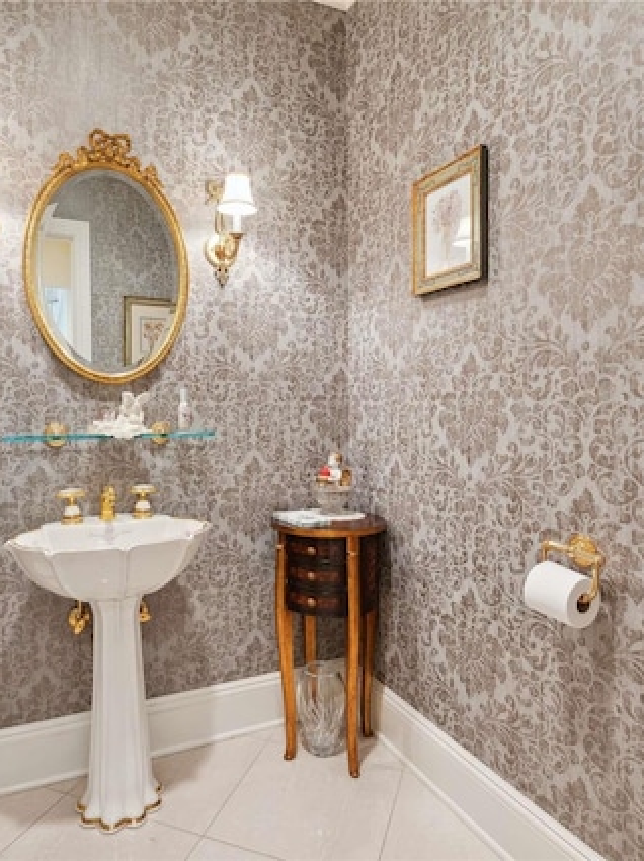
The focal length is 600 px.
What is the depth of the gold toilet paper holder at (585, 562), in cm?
146.5
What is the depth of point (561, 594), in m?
1.421
